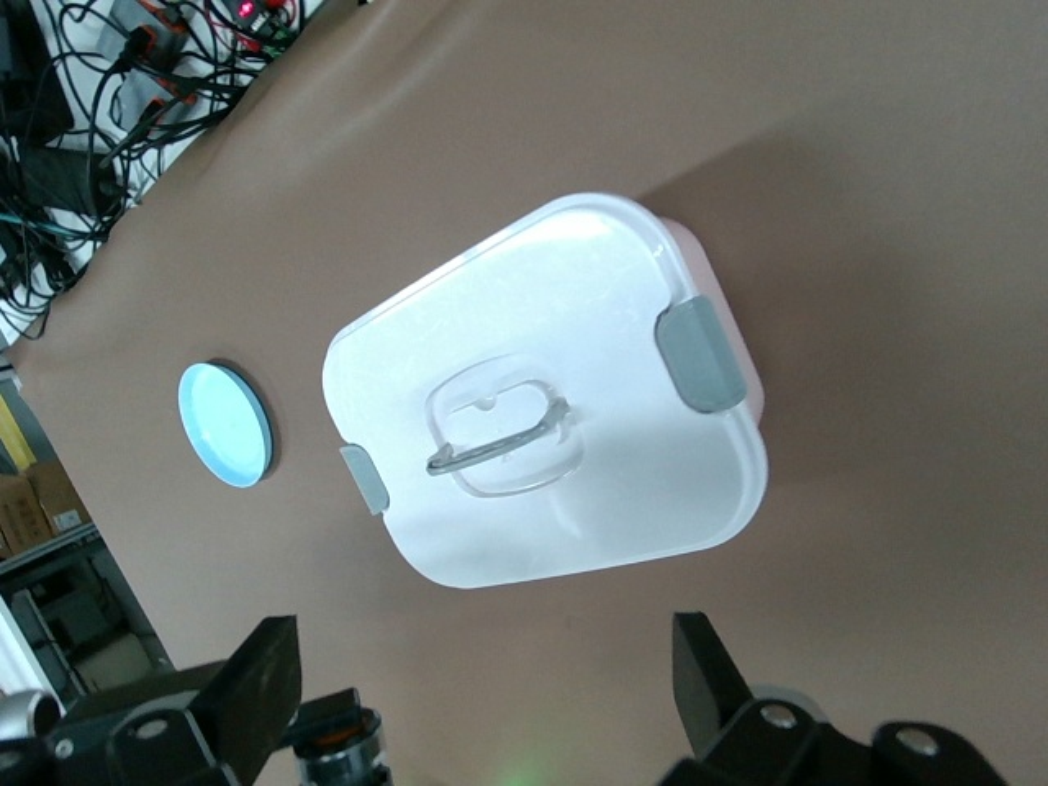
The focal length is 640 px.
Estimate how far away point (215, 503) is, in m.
1.009
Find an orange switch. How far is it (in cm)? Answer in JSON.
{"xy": [339, 739], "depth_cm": 22.7}
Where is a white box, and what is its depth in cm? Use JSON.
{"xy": [606, 313], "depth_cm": 38.3}
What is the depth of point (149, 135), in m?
0.779
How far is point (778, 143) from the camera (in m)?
0.443
